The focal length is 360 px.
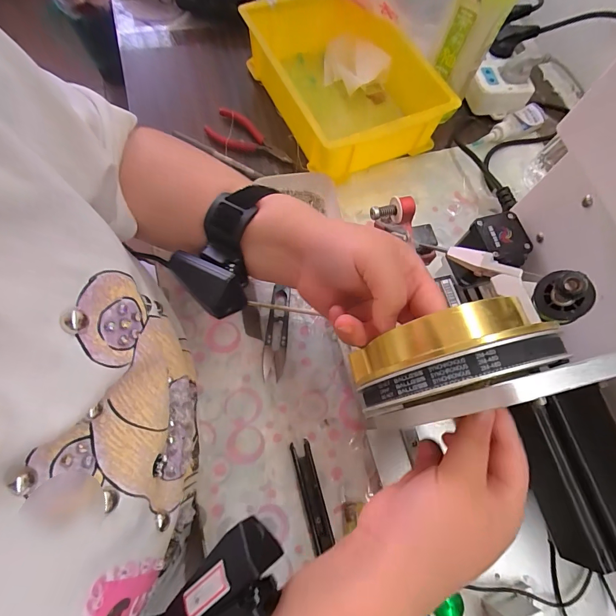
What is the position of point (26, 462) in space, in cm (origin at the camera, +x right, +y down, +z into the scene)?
(-14.0, 7.7, 17.8)

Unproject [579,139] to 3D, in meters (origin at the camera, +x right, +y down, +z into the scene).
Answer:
(0.180, -0.111, 0.237)

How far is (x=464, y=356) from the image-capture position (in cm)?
16.9

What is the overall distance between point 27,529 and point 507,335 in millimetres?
241

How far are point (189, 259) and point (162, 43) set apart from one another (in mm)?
434

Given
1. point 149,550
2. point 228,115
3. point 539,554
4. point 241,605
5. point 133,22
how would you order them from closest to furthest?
1. point 241,605
2. point 149,550
3. point 539,554
4. point 228,115
5. point 133,22

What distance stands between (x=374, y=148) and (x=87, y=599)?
432 millimetres

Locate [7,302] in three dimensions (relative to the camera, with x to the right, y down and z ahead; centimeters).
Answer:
(-14.4, -0.2, 17.2)

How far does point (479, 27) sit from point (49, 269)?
0.467 m

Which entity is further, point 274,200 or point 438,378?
point 274,200

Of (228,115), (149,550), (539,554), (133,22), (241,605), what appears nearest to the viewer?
(241,605)

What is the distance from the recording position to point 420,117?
1.314 feet

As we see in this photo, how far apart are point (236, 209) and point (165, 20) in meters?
0.453

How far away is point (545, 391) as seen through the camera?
0.159 metres

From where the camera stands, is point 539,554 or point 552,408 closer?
point 552,408

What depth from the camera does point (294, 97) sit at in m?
0.391

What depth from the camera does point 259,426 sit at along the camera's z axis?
13.53 inches

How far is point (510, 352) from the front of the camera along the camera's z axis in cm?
17.0

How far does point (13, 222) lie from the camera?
0.576 feet

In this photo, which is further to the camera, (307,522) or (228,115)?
(228,115)

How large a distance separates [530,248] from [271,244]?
0.222m

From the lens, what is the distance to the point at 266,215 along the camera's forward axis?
259mm

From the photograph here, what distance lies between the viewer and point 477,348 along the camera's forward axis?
16.8 cm
